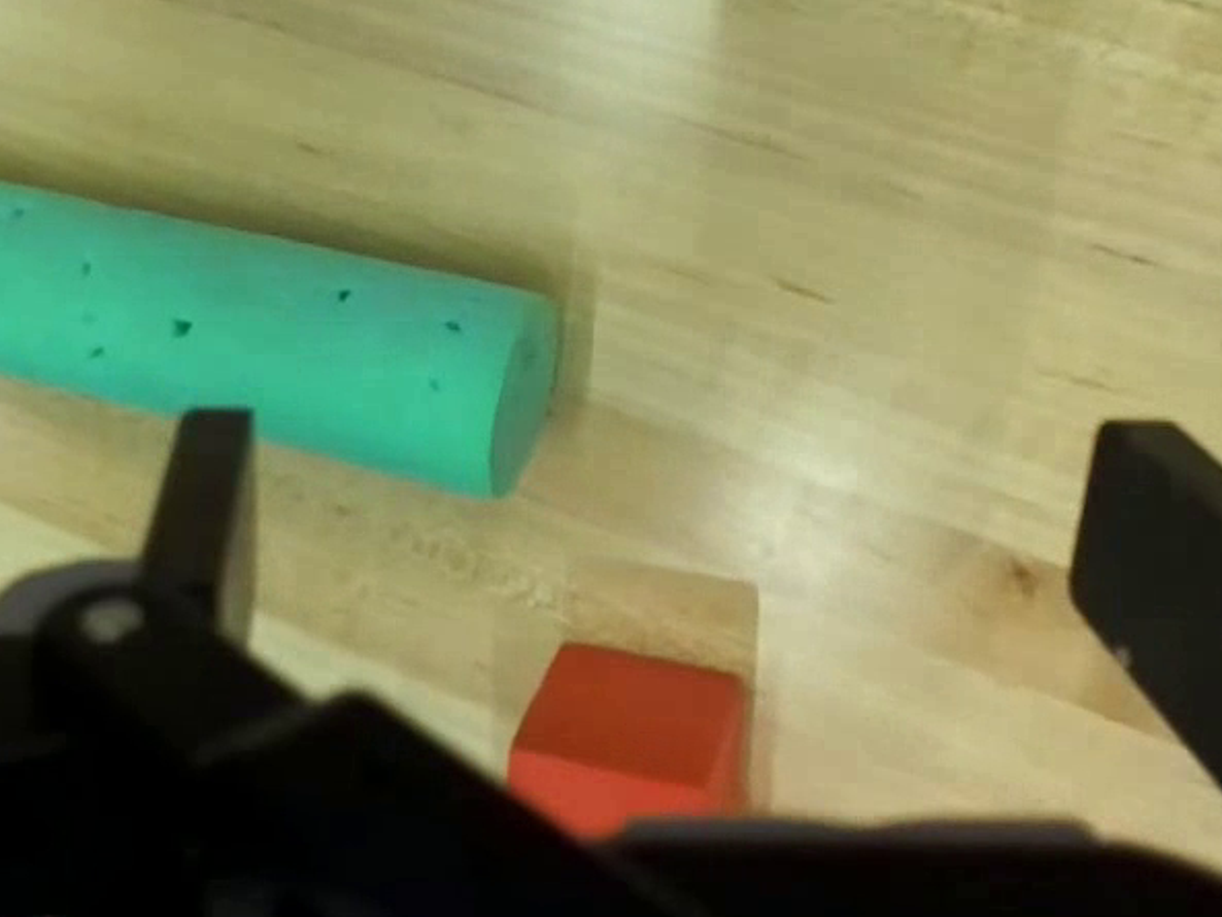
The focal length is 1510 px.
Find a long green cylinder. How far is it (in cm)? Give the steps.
Location: (134, 308)
Opposite edges: (143, 406), (189, 222)
Apparent size = √((189 - 143)² + (406 - 222)²) = 190 px
Physical size ≈ 3.6 cm
Depth = focal length · physical size / apparent size = 1510 · 3.6 / 190 = 28.6 cm
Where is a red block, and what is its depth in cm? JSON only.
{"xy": [629, 740], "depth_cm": 28.0}
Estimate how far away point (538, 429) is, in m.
0.285
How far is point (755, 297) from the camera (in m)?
0.269
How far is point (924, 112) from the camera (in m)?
0.247
